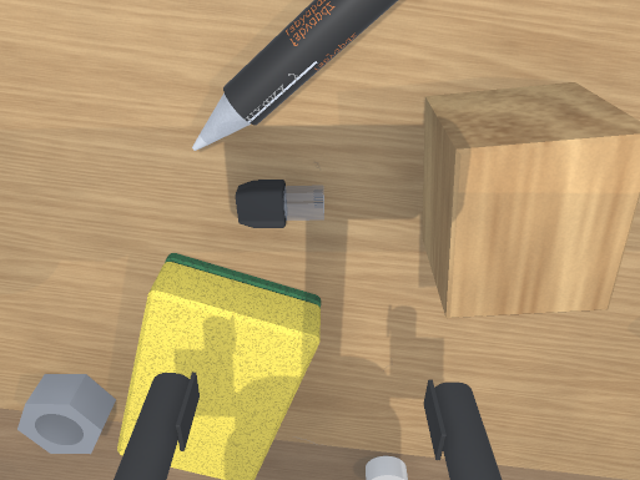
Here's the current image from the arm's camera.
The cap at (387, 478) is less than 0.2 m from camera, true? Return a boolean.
false
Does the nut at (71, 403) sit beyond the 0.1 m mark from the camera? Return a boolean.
true
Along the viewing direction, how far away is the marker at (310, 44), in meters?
0.16 m
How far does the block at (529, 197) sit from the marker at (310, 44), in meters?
0.08 m
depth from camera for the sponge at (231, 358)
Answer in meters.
0.20 m
